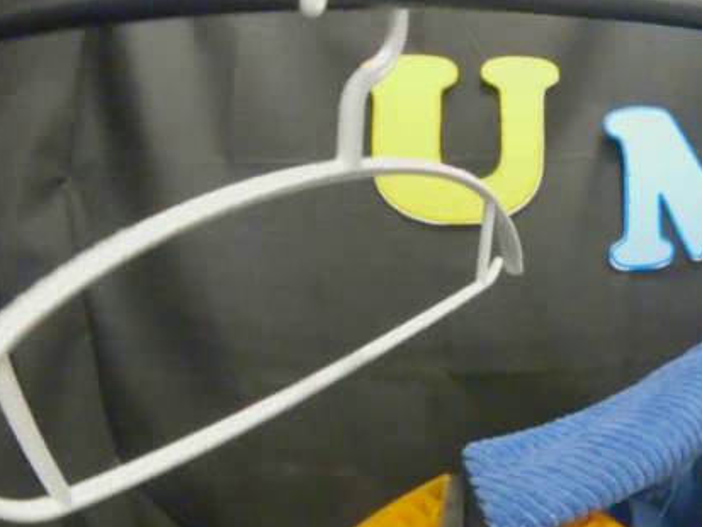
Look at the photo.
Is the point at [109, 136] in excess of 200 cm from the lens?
nope
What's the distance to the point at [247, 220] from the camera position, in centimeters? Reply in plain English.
From the lens, the point at [247, 220] is about 83.9 cm away.
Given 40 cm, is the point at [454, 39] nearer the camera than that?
nope
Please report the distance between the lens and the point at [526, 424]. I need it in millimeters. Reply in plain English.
The camera sees the point at [526, 424] at a depth of 813 mm.
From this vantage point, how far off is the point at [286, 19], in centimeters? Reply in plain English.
The point at [286, 19] appears at a camera distance of 84.1 cm.
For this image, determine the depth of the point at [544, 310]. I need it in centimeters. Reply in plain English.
The point at [544, 310] has a depth from the camera of 81.7 cm.
